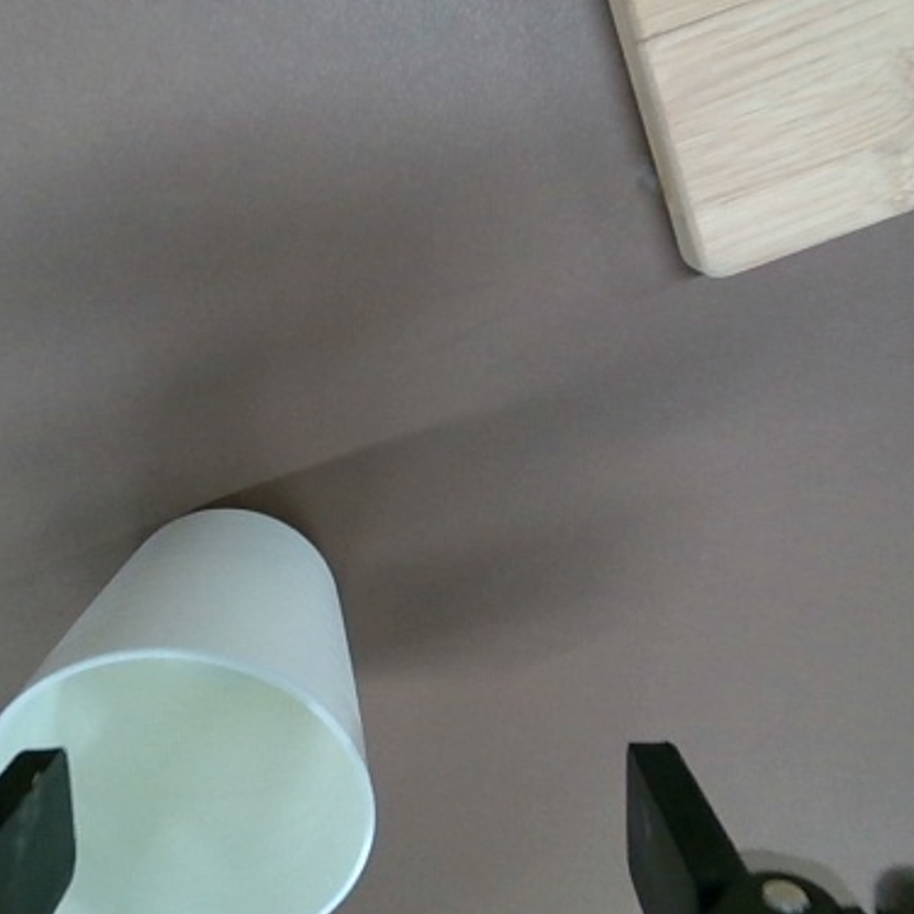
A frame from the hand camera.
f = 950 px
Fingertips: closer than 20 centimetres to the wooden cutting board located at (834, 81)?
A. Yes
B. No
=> A
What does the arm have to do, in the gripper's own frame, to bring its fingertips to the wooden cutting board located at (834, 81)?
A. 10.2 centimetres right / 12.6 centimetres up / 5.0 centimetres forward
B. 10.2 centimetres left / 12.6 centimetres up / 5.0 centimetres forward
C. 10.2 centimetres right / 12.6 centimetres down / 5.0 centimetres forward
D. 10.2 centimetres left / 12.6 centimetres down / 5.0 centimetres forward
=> A
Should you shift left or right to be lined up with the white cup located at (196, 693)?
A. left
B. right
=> A
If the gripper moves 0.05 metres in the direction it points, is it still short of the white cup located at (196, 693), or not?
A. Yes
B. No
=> A
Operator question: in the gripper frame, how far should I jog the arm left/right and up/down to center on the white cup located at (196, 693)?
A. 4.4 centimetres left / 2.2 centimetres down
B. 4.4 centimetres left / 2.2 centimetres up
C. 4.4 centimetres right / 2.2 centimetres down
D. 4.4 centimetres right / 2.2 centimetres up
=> A
